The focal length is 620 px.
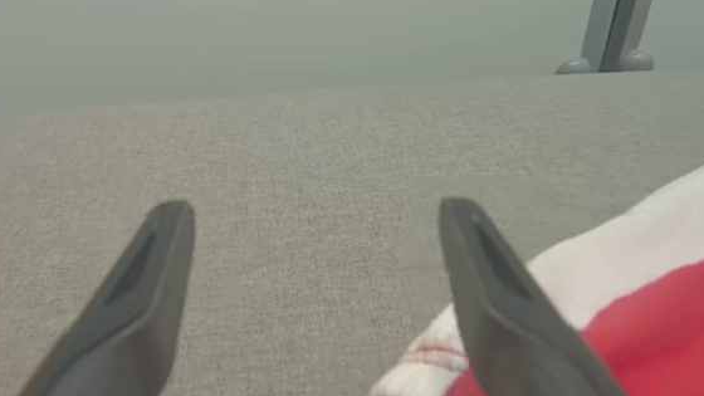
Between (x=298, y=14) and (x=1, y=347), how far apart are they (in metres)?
0.479

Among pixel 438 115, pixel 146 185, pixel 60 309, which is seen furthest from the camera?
pixel 438 115

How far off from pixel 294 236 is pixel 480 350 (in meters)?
0.164

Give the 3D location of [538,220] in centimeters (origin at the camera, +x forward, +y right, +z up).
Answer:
(25.0, 7.4, -0.9)

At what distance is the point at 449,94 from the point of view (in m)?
0.366

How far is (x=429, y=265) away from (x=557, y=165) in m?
0.095

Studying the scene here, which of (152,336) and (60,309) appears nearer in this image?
(152,336)

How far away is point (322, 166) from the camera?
0.292 metres

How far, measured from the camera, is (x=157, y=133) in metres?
0.325

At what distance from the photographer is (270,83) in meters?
0.654

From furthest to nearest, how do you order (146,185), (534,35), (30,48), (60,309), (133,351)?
(534,35) > (30,48) > (146,185) > (60,309) > (133,351)

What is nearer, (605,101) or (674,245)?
(674,245)

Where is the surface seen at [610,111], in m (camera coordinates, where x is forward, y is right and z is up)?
(0.337, 0.140, 0.047)

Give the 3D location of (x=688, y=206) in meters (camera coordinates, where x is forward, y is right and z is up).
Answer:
(0.232, 0.124, -0.003)

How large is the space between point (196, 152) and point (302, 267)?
0.349 ft

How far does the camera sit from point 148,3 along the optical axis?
1.923 feet

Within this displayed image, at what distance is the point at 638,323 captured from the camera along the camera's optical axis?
18.7 cm

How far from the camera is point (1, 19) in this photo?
22.57 inches

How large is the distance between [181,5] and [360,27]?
0.180 meters

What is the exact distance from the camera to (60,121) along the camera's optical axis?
1.136 feet

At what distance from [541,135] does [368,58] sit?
0.369m

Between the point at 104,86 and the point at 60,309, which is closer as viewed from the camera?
the point at 60,309

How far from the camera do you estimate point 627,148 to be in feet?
0.982
